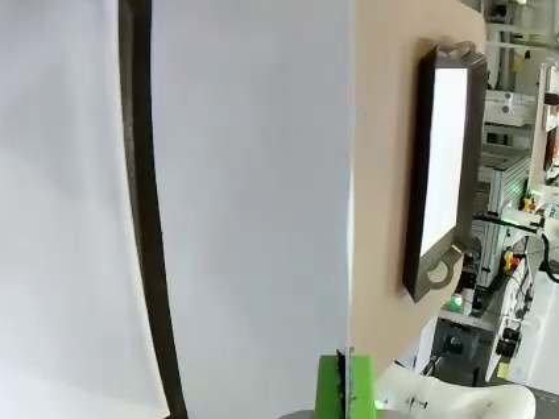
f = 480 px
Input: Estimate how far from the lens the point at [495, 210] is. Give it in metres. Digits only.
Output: 2.094
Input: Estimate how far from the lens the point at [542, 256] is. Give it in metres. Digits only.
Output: 2.265
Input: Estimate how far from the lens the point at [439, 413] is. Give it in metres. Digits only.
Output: 0.871
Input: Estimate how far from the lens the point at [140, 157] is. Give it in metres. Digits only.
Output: 0.286
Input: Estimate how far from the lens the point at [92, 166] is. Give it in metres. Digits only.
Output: 0.264
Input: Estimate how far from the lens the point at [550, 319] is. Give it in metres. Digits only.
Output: 2.186
